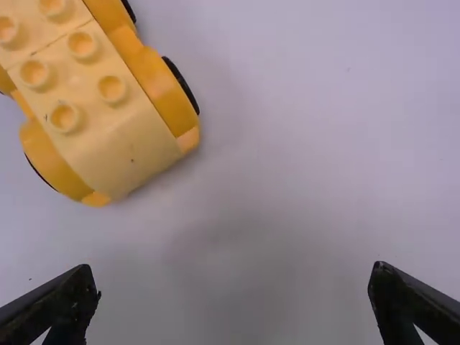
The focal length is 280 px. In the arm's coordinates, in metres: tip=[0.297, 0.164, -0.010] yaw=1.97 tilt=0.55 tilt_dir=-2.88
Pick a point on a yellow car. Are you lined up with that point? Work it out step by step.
Yellow car: pixel (109, 107)
Spot straight below the gripper: (227, 260)
Error right in the picture ~ -0.038 m
Error up in the picture ~ 0.055 m
Picture right, in the arm's axes = (cos(yaw), sin(yaw)) = (cos(1.97), sin(1.97)) = (-0.389, 0.921)
Picture up, in the arm's axes = (-sin(yaw), cos(yaw)) = (-0.921, -0.389)
Move = error right * picture right + error up * picture up = -0.038 * (-0.389, 0.921) + 0.055 * (-0.921, -0.389) = (-0.036, -0.056) m
Goal = tip + move = (0.297, 0.164) + (-0.036, -0.056) = (0.261, 0.108) m
Length of the move = sqrt((-0.036)**2 + (-0.056)**2) = 0.067 m
Lined up (within 0.02 m)? 0.067 >= 0.02, so no
